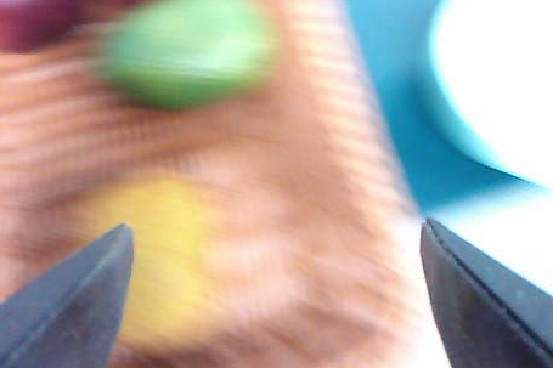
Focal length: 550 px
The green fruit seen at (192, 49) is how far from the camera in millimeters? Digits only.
252
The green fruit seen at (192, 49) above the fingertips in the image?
yes
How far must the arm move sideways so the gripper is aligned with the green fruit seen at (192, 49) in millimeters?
left 41
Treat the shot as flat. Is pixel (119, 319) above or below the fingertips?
below
